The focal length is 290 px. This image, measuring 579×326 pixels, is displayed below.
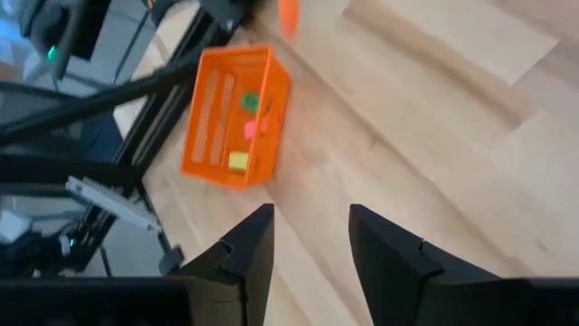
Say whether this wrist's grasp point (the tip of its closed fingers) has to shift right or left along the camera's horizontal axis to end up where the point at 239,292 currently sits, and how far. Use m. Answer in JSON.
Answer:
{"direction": "left", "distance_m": 0.019}

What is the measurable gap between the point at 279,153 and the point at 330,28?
0.151m

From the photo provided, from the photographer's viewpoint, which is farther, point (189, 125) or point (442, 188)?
point (189, 125)

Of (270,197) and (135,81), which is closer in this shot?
(270,197)

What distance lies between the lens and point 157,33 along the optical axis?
0.529 metres

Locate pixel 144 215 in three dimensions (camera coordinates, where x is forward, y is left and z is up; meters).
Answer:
(0.470, 0.230, -0.083)

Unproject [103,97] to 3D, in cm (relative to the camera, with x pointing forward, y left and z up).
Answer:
(37.9, 23.9, 8.7)

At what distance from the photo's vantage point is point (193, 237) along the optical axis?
1.396 ft

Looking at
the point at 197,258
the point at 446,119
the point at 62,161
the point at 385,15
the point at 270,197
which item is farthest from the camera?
the point at 62,161

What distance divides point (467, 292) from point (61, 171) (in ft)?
1.698

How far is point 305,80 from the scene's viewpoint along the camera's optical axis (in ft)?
1.102

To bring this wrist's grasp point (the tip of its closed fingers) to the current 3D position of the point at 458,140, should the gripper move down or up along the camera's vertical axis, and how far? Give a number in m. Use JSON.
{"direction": "up", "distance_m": 0.038}

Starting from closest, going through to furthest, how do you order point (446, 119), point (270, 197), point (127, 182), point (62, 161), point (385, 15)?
point (446, 119)
point (385, 15)
point (270, 197)
point (62, 161)
point (127, 182)

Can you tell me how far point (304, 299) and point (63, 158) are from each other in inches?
15.51

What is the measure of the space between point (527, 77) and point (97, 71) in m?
2.867

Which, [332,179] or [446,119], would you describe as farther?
[332,179]

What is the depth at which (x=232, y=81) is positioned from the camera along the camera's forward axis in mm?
386

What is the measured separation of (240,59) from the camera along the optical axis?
0.342 metres

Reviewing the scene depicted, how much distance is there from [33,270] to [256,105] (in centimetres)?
53.8

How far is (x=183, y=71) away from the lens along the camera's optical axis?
1.338 feet

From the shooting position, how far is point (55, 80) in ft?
2.122

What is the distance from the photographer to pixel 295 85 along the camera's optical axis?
1.127 ft

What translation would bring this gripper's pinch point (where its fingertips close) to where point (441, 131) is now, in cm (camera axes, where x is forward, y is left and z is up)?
(14.0, -12.2, 4.6)

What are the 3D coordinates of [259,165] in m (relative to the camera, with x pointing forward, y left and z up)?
(0.321, 0.031, -0.001)

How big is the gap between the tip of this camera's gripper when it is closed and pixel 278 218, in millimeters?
236

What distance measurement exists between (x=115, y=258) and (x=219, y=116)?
234.5 cm

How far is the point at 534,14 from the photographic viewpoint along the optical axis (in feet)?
0.723
